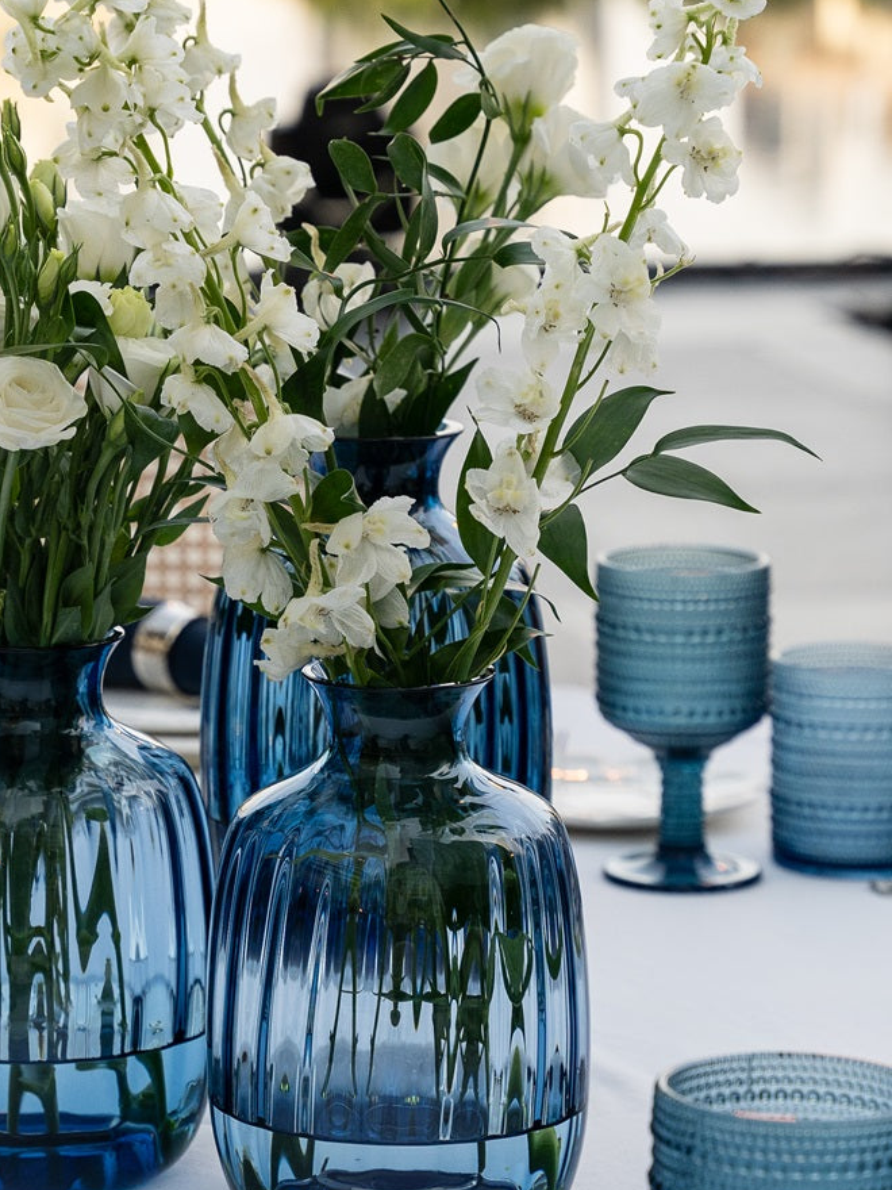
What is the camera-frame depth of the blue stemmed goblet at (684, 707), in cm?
239.7
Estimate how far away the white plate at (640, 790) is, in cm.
255.0
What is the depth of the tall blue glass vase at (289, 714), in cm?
217.8
